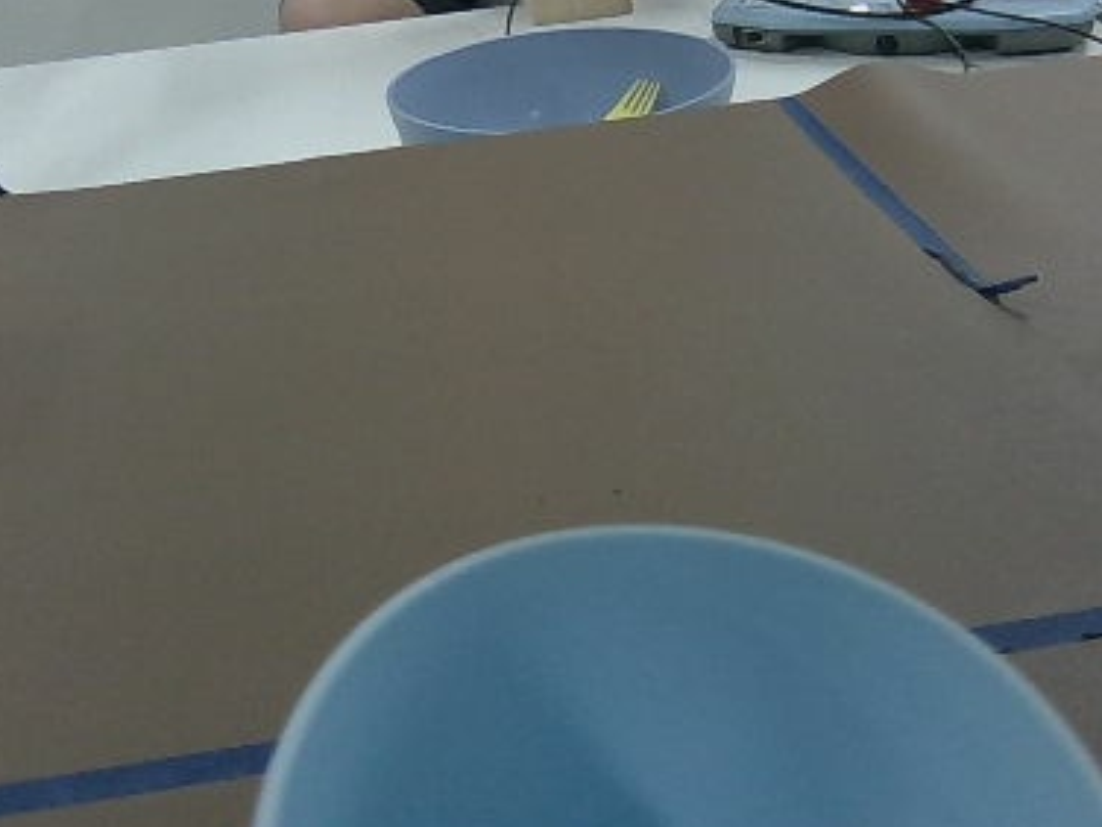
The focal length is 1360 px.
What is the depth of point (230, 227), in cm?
58.9
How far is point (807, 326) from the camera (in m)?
0.459
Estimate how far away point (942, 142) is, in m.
0.600
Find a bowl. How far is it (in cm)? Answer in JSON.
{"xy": [546, 80], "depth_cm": 84.1}
